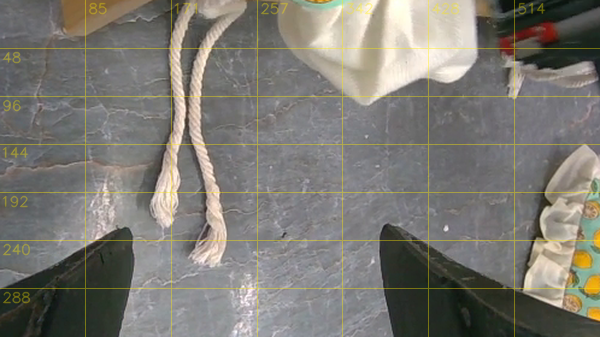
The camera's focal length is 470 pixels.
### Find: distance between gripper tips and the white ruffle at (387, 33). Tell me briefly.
0.080 m away.

